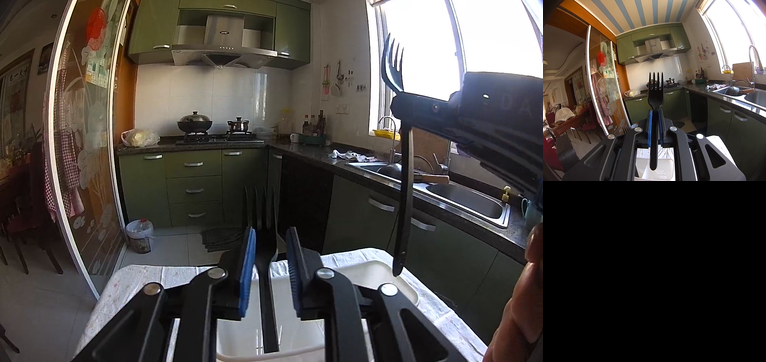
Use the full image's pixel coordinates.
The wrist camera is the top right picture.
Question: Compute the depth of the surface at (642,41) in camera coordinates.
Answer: About 1.89 m

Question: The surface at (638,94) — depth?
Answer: About 1.99 m

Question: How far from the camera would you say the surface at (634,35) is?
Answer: About 1.75 m

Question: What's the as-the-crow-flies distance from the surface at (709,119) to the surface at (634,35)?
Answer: About 2.27 m

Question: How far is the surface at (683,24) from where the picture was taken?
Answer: About 1.62 m

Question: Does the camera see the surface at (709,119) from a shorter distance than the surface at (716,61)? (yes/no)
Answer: Yes

